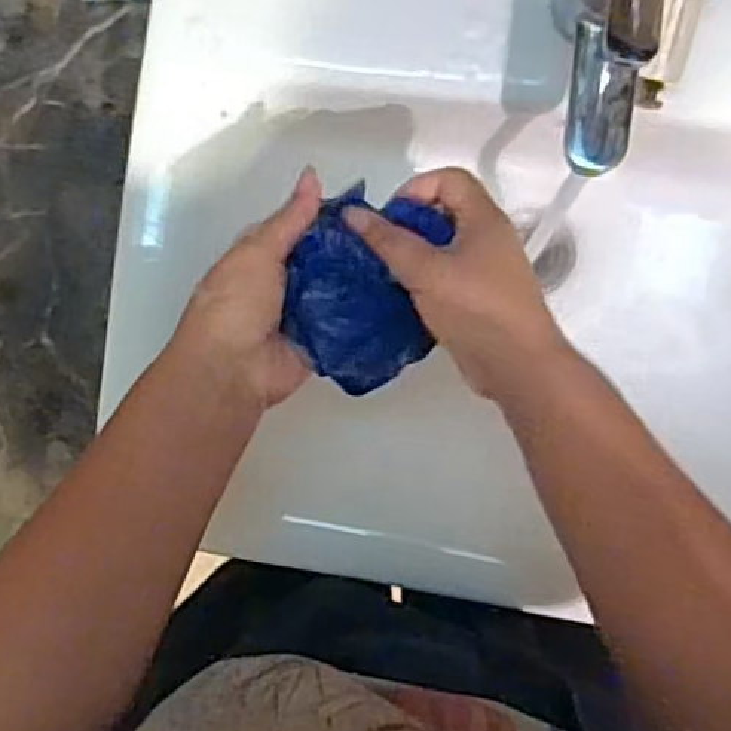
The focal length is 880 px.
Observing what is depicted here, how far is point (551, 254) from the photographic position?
0.662 meters

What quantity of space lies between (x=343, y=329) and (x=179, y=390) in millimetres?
98

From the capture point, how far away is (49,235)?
0.651 metres

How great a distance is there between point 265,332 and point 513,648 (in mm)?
227

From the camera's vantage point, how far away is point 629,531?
1.259 feet

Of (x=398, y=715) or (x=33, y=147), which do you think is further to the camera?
(x=33, y=147)

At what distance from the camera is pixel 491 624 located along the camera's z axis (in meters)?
0.531

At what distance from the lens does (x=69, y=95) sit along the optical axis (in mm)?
650

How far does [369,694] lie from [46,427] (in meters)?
0.411

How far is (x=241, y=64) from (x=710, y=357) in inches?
14.49

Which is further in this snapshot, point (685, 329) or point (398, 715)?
point (685, 329)

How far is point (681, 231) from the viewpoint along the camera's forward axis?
0.629m

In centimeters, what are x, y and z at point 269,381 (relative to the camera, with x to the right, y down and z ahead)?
(-5.0, 0.9, 44.1)

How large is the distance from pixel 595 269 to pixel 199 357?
0.342 metres

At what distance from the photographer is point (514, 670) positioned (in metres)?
0.472

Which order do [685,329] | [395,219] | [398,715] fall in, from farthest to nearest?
1. [685,329]
2. [395,219]
3. [398,715]

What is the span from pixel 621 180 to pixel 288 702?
45.0 centimetres

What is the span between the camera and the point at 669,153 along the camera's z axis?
24.72 inches

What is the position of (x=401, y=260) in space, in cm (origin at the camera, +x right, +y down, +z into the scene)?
(1.6, -5.3, 45.4)

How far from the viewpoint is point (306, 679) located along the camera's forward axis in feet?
1.145

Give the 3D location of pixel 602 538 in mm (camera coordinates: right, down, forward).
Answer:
(102, 76, 395)

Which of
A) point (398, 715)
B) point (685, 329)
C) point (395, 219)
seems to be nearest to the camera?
point (398, 715)
